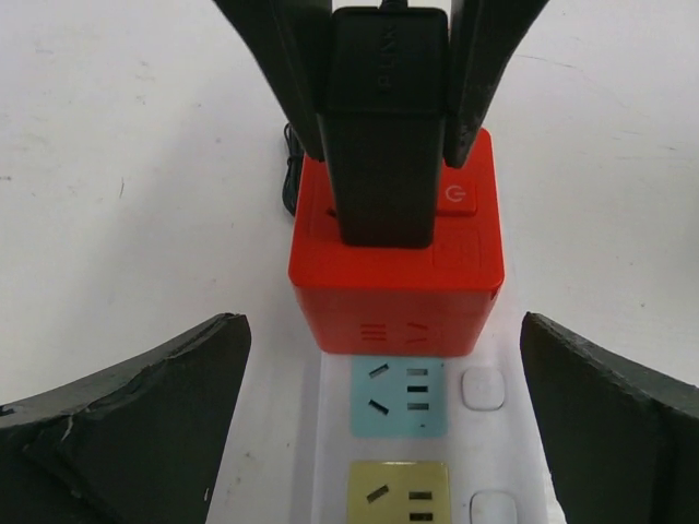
Determine whether the point at (371, 103) is positioned farther from the camera than the white strip located at (486, 438). Write 1 for yes and 0 for no.
Answer: 0
Camera distance of the point at (147, 159), in cm?
Answer: 26.1
Out of the point at (234, 367) and the point at (366, 51), which is closer in?
Answer: point at (366, 51)
